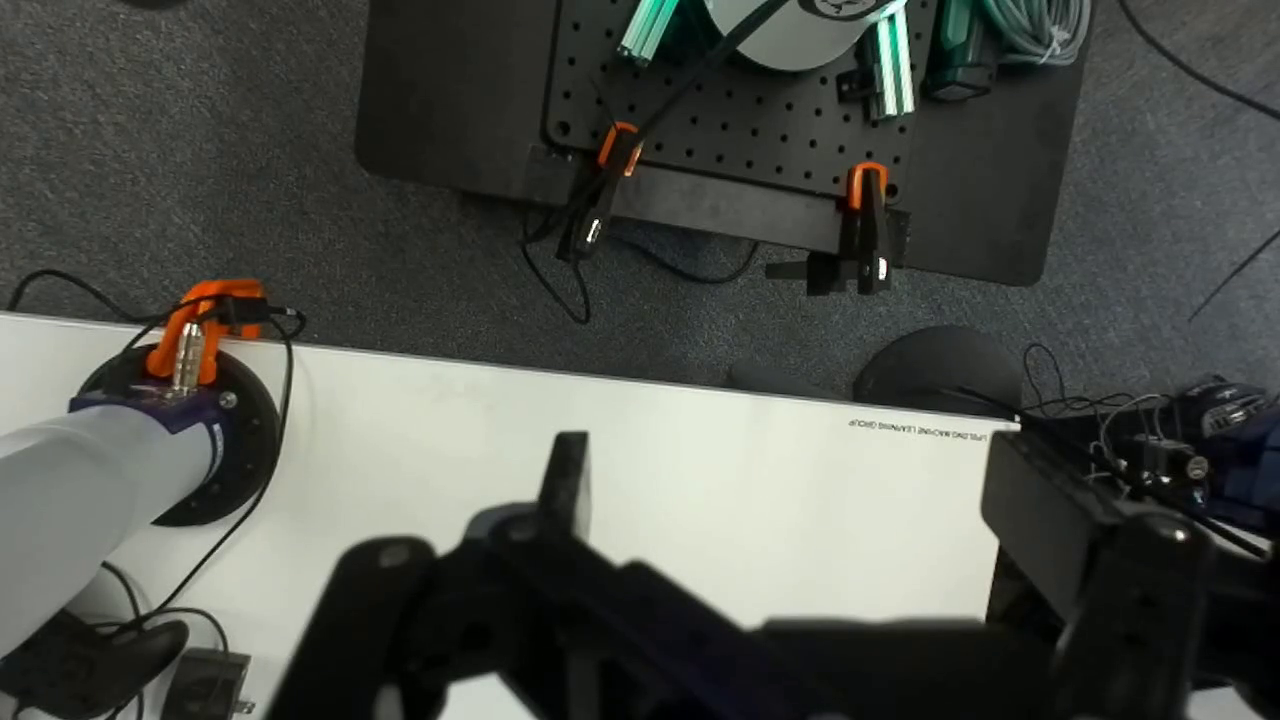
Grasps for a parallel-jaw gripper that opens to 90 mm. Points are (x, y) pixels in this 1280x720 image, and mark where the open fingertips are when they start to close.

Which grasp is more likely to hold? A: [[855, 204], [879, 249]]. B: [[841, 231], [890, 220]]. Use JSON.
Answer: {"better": "B", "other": "too_narrow"}

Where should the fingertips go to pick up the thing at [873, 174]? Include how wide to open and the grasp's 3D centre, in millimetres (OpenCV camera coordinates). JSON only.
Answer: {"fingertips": [[843, 228], [892, 226]], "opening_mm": 44, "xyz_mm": [193, -115, 627]}

